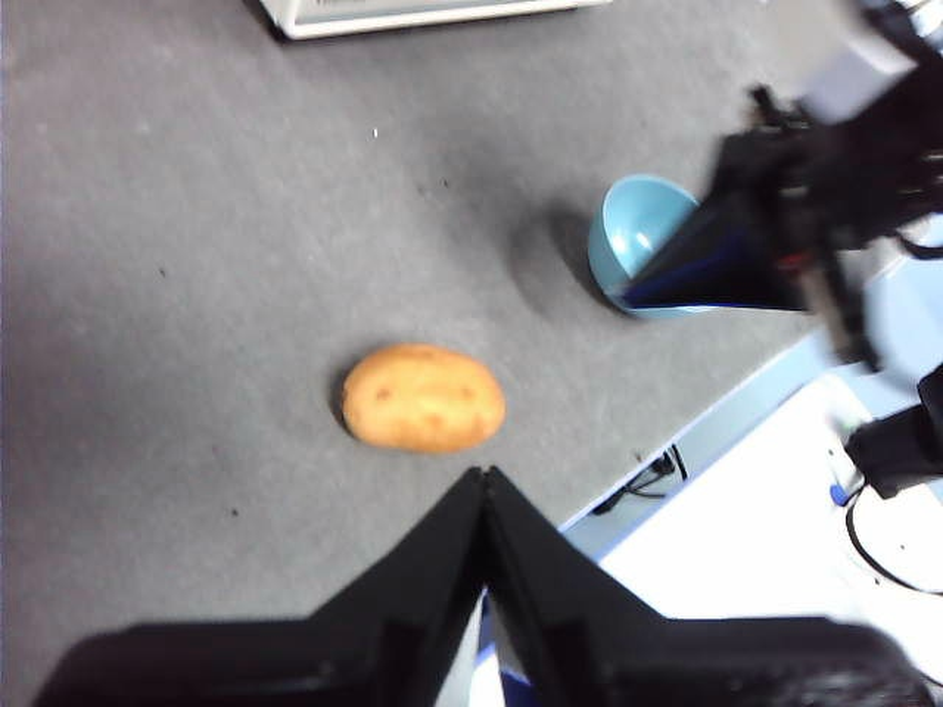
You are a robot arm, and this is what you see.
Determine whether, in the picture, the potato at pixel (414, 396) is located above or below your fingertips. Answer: Above.
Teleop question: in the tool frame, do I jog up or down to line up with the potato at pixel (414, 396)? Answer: Down.
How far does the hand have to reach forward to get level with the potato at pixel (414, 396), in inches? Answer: About 10 inches.
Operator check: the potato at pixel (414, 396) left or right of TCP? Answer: Left.
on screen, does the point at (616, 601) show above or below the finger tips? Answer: Below.
